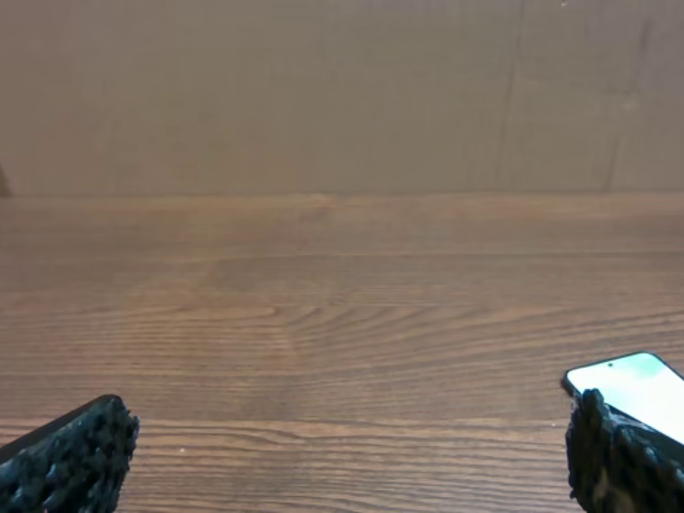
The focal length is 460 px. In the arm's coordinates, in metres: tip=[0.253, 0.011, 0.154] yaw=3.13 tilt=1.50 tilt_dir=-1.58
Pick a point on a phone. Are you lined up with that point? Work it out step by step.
Phone: at (643, 386)
Going straight down, the gripper lands: below the image
Error right in the image ≈ 0.188 m
Error up in the image ≈ 0.155 m
Image right, in the arm's axes = (cos(yaw), sin(yaw)) = (cos(3.13), sin(3.13)) = (-1.000, 0.012)
Image up, in the arm's axes = (-sin(yaw), cos(yaw)) = (-0.012, -1.000)
Move = error right × image right + error up × image up = 0.188 × (-1.000, 0.012) + 0.155 × (-0.012, -1.000) = (-0.190, -0.153) m
Target = tip + move = (0.253, 0.011) + (-0.190, -0.153) = (0.063, -0.142) m
Length of the move = √((-0.190)² + (-0.153)²) = 0.244 m
Lined up (within 0.02 m)? 0.244 ≥ 0.02, so no
